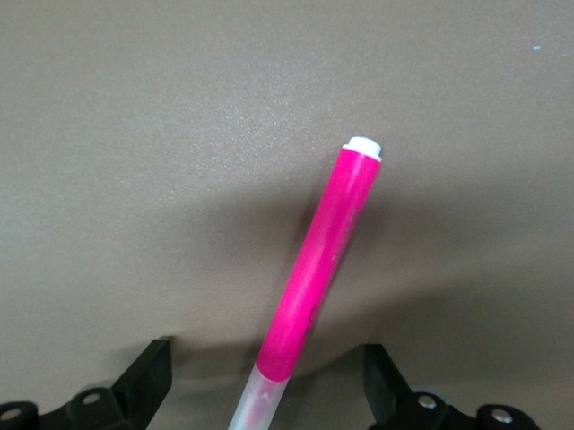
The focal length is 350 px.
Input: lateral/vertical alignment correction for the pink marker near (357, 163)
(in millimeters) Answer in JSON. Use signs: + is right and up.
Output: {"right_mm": 34, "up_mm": 85}
